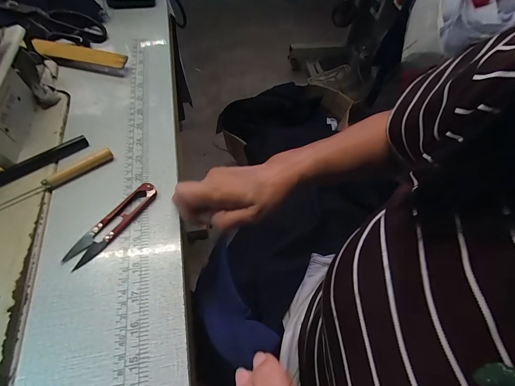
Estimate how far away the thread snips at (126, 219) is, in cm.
26.5
